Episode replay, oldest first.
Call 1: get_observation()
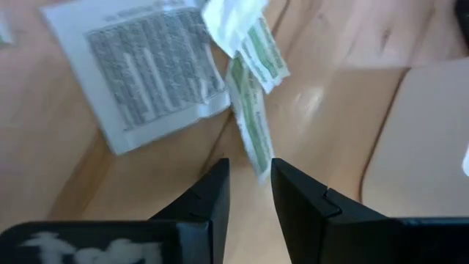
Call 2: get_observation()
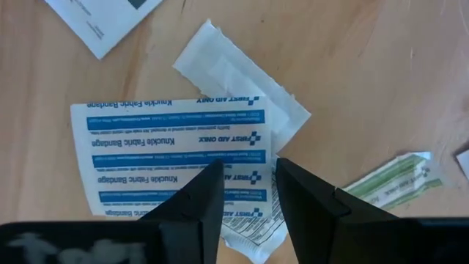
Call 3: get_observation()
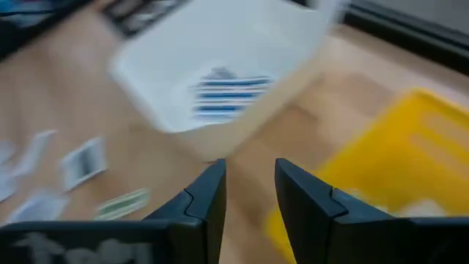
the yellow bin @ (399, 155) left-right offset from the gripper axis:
Right by 13.1 cm
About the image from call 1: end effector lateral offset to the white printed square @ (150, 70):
Left by 4.0 cm
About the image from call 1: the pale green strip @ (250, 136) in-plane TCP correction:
Left by 0.2 cm / up by 1.3 cm
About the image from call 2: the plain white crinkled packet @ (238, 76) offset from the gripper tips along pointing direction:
0.9 cm
